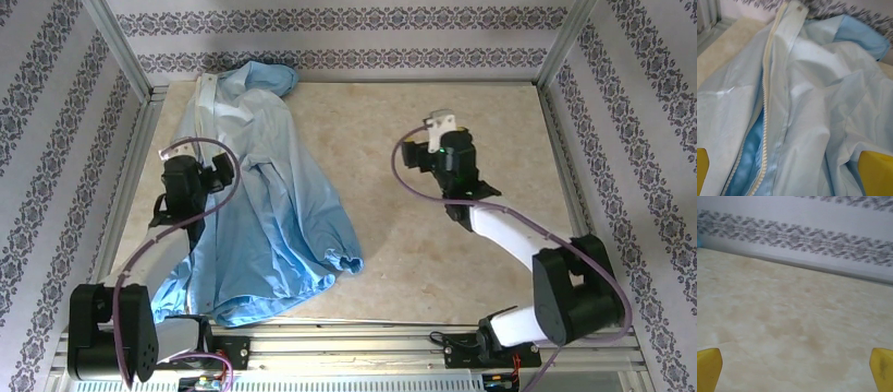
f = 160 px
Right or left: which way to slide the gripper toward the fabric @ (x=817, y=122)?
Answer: Right
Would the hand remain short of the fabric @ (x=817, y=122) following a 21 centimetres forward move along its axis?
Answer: No
